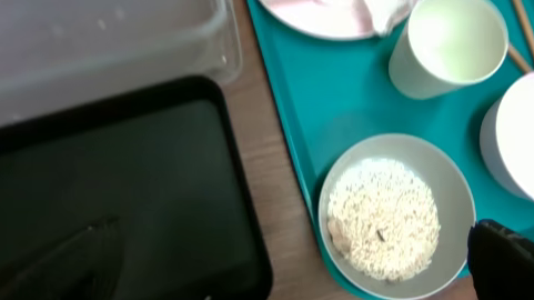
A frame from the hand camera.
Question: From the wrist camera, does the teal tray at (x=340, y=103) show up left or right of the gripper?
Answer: right

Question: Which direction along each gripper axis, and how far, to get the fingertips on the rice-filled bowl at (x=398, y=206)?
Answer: 0.085 m right; 0.140 m down; 0.167 m forward

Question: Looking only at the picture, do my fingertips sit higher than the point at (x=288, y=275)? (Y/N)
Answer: Y

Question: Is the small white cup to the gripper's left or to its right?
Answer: right

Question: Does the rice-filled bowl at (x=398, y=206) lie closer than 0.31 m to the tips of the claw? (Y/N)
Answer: Y

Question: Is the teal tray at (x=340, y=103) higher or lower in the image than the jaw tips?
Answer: higher

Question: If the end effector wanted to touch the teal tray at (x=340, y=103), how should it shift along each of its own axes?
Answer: 0.039 m right; 0.075 m down; 0.233 m forward

